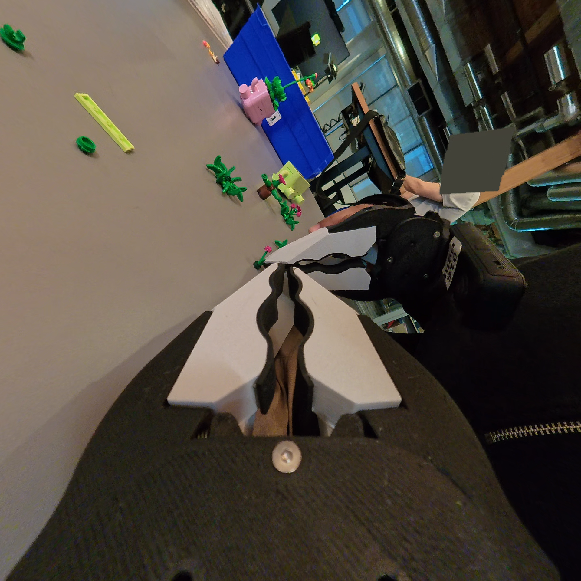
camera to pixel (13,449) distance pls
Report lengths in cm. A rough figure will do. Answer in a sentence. Pixel (13,449) has a depth from the camera of 7 centimetres.
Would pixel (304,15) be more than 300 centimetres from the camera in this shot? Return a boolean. true
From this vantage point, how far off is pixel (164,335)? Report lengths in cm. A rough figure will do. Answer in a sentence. In camera coordinates, pixel (164,335) has a depth of 12 centimetres.
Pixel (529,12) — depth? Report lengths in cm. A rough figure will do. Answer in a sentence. Pixel (529,12) has a depth from the camera of 273 centimetres.
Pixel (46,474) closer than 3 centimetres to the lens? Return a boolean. false
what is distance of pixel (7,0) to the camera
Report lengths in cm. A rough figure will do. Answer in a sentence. Pixel (7,0) lies at roughly 12 centimetres from the camera.
